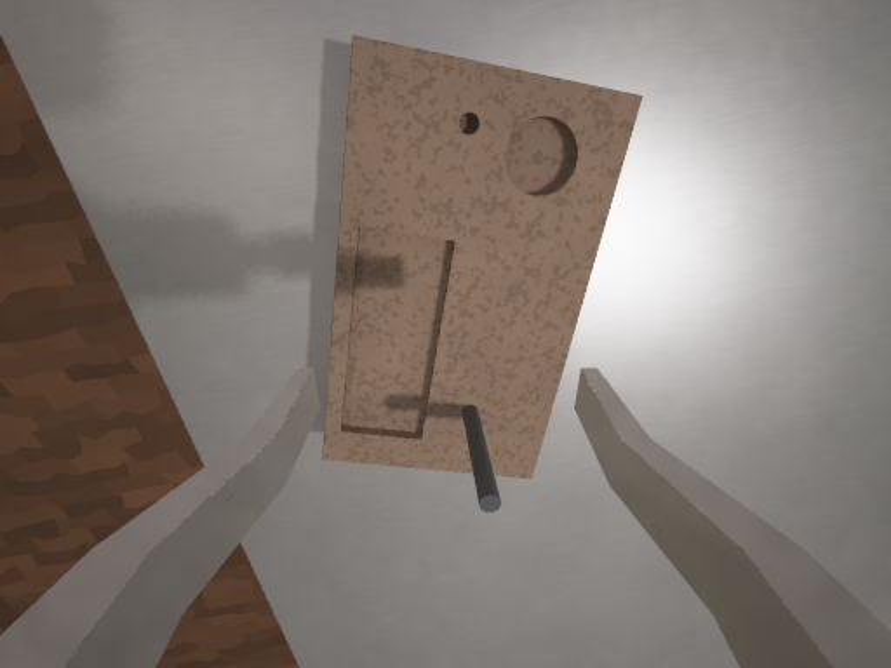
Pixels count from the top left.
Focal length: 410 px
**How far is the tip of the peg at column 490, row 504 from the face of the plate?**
6.7 centimetres

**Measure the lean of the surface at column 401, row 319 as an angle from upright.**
90°

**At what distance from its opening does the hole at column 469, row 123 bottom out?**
0.9 centimetres

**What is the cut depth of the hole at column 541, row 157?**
0.8 centimetres

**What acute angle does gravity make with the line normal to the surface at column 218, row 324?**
0°

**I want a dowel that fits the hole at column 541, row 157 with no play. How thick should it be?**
3.2 centimetres

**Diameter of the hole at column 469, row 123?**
0.9 centimetres

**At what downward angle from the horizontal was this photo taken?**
69°

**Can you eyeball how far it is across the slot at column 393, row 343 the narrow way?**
4.4 centimetres

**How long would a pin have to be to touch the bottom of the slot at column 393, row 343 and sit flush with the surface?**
0.6 centimetres

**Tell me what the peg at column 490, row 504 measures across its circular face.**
0.9 centimetres

